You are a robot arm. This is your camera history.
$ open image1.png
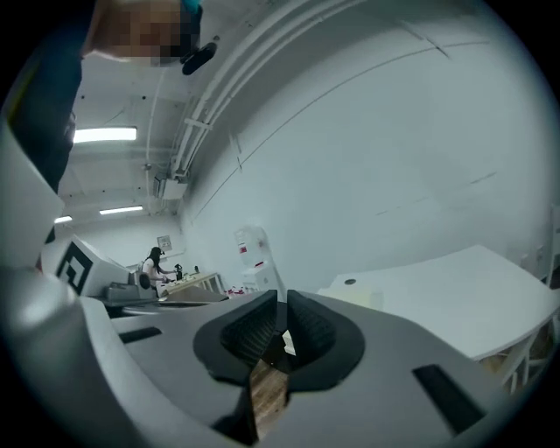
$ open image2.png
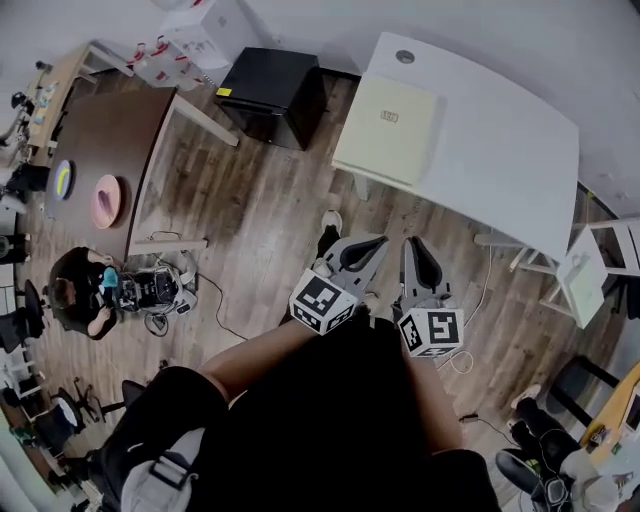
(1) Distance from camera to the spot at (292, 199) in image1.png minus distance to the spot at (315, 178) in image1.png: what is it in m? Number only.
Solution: 0.17
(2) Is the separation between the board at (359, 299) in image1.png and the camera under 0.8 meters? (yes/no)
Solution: yes
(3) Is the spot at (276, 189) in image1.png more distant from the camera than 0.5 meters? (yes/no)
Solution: yes
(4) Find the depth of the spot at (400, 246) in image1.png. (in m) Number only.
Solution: 0.71
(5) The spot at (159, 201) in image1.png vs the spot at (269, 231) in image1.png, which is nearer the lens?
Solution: spot at (269, 231) in image1.png
